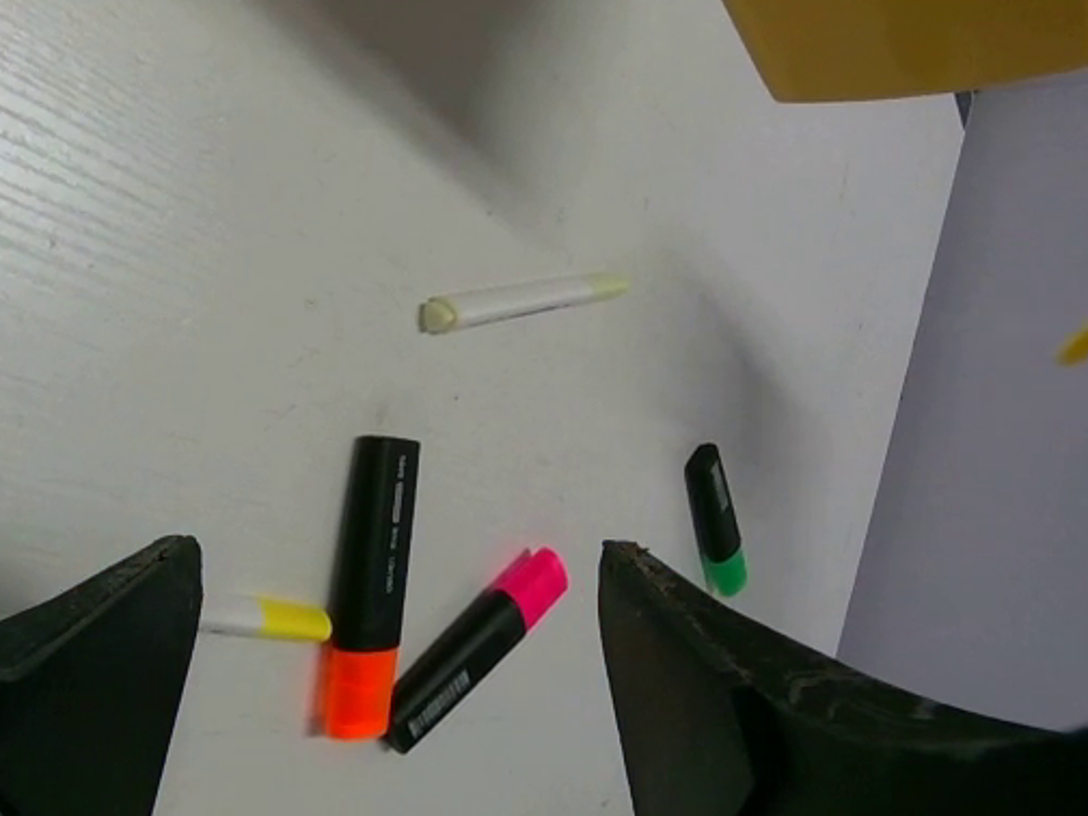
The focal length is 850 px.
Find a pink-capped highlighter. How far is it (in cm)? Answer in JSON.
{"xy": [501, 616], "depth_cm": 34.6}
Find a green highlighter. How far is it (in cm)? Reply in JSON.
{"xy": [709, 491], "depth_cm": 48.0}
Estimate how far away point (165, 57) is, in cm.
21.5
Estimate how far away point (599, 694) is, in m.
0.45
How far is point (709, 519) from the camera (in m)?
0.49
